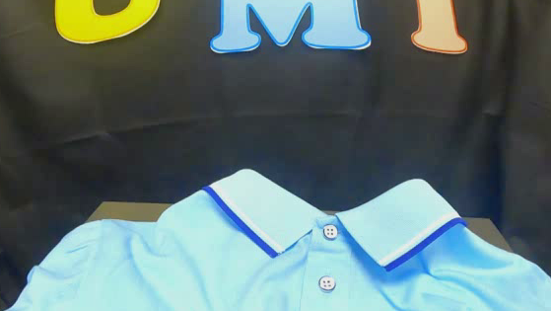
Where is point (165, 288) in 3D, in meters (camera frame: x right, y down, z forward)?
(-0.063, 0.081, 0.157)

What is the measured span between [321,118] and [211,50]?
32.0 cm

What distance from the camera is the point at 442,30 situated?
2.317ft

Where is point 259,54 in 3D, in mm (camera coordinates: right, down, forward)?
(-36, -272, 721)

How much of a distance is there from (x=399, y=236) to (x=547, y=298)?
0.114 metres

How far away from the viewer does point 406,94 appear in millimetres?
758

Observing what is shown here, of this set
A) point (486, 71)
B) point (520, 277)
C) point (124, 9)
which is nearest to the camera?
point (520, 277)

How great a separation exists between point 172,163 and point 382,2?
69.4cm

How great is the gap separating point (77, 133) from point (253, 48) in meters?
0.482

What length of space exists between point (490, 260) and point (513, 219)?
0.705 metres

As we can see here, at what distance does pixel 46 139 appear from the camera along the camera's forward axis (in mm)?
683

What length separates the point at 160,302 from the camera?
14.6 centimetres

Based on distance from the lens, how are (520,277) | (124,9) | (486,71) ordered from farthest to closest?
(486,71)
(124,9)
(520,277)

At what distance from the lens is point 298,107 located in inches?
29.87

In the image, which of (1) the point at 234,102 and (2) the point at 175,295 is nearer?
(2) the point at 175,295

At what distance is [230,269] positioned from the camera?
0.593 ft

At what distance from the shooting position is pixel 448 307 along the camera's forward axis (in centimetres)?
13.4

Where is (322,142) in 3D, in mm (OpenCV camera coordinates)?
(115, -39, 790)

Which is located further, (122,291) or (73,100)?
(73,100)

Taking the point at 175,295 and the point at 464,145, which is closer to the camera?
the point at 175,295

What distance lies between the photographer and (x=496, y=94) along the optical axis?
736 mm

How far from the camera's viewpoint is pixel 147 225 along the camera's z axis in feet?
0.730

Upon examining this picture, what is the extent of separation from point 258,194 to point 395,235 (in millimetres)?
111
